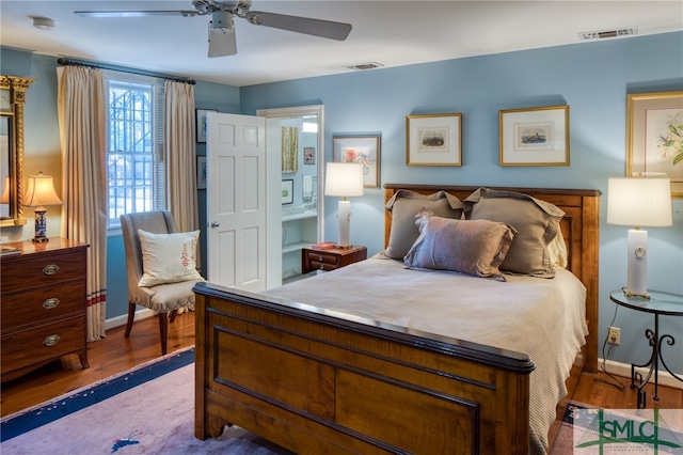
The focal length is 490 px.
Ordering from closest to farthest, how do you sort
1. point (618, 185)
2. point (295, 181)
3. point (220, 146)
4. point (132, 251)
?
1. point (618, 185)
2. point (132, 251)
3. point (220, 146)
4. point (295, 181)

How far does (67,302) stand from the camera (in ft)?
11.0

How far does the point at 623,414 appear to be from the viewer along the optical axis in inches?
111

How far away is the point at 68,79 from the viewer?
383 centimetres

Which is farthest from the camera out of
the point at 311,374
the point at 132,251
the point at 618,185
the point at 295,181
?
the point at 295,181

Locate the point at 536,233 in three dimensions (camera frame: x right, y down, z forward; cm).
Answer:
(126, 4, 314)

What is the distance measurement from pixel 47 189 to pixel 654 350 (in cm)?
420

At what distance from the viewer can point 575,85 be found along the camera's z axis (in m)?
3.41

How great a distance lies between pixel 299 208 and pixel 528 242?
3776 mm

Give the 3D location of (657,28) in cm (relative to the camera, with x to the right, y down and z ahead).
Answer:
(195, -123, 300)

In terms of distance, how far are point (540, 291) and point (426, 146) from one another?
1783 mm

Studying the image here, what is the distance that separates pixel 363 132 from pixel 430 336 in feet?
10.0

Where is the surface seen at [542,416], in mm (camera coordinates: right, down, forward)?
(737, 690, 1785)

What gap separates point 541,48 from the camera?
3.50m

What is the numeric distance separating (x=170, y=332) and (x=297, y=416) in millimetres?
2445

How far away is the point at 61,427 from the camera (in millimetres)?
2607

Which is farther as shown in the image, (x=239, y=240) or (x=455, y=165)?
(x=239, y=240)

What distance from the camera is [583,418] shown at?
2.79 metres

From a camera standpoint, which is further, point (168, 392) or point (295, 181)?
point (295, 181)

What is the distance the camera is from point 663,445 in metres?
2.50

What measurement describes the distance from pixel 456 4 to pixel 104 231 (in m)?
3.26

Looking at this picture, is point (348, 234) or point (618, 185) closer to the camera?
point (618, 185)

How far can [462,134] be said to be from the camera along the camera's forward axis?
154 inches
